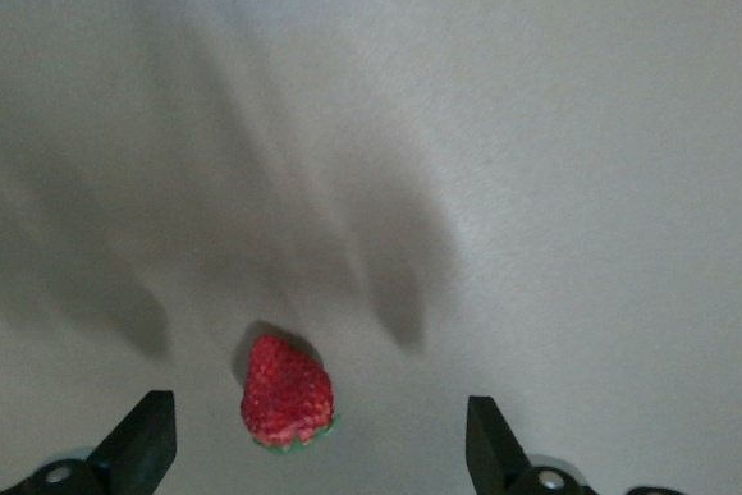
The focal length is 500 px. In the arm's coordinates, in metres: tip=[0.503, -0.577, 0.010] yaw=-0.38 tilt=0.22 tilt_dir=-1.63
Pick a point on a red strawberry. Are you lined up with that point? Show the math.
Red strawberry: at (288, 406)
Going straight down, the gripper lands at: (322, 423)
Offset right in the picture: about -0.011 m
Offset up in the picture: about 0.009 m
Picture right, in the arm's axes = (cos(yaw), sin(yaw)) = (cos(-0.38), sin(-0.38)) = (0.929, -0.371)
Picture up, in the arm's axes = (-sin(yaw), cos(yaw)) = (0.371, 0.929)
Move = offset right * picture right + offset up * picture up = -0.011 * (0.929, -0.371) + 0.009 * (0.371, 0.929) = (-0.007, 0.012) m
New position = tip + move = (0.503, -0.577) + (-0.007, 0.012) = (0.496, -0.565) m
Length of the move = sqrt((-0.007)^2 + 0.012^2) = 0.014 m
Lined up (within 0.02 m)? 0.014 < 0.02, so yes
